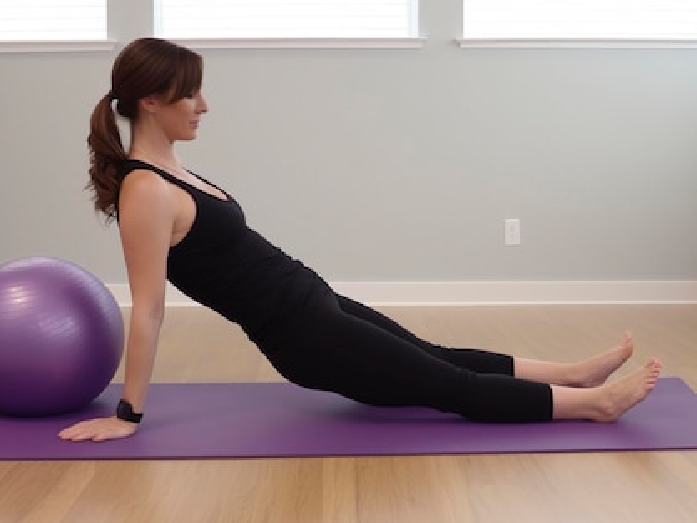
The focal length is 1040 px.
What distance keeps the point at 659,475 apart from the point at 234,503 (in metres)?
0.78

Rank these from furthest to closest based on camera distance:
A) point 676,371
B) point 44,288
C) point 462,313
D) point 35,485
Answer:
point 462,313 → point 676,371 → point 44,288 → point 35,485

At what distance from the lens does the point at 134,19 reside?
168 inches

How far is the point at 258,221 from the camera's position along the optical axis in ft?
14.2

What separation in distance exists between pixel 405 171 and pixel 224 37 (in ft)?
3.04

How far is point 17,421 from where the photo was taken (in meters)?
2.30

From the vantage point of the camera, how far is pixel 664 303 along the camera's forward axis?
14.3ft

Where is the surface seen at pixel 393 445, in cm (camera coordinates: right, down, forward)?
(9, 37, 211)

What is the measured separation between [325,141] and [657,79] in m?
1.40

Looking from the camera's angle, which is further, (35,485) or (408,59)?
(408,59)

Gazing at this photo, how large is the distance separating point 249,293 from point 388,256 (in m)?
2.22

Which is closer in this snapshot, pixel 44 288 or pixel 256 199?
pixel 44 288

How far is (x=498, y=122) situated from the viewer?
4.33m

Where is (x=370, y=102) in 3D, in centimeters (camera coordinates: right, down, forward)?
(9, -66, 430)

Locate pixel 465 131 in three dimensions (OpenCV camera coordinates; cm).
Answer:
(48, -54, 432)

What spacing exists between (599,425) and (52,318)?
3.93 feet

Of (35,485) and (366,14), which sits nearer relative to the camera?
(35,485)

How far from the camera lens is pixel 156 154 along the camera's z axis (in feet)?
7.06

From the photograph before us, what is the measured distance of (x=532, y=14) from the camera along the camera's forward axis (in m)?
4.36

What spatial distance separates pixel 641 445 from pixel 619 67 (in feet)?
8.43

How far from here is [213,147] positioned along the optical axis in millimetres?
4304

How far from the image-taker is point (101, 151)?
2108 mm

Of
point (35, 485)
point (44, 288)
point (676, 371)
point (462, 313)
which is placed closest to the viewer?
point (35, 485)
